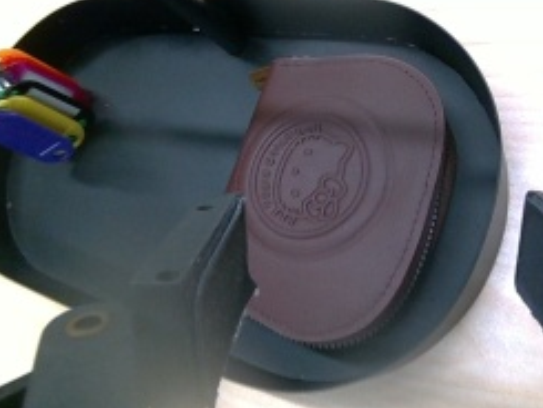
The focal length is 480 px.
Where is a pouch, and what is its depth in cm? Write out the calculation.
Position in the image: (349, 198)
Endpoints: (292, 338), (384, 55)
Size in the image = √((384 - 292)² + (338 - 55)²) = 298 px
True size ≈ 10.8 cm
Distance = focal length · true size / size in the image = 480 · 10.8 / 298 = 17.4 cm
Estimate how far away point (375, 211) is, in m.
0.167
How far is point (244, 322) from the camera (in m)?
0.199
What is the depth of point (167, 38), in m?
0.268
